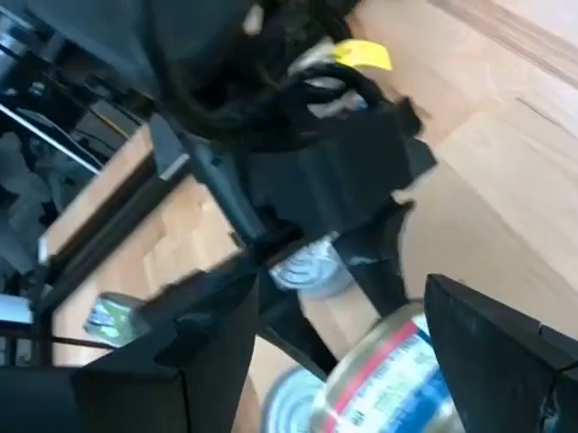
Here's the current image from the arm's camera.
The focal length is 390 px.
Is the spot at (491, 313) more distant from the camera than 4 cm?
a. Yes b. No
a
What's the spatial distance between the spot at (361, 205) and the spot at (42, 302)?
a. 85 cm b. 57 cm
b
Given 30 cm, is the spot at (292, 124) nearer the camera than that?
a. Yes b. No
a
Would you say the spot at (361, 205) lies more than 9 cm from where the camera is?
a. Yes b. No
a
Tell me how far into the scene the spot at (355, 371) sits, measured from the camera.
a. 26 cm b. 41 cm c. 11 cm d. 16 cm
d
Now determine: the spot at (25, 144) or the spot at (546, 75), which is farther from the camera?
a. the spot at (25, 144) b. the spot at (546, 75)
a
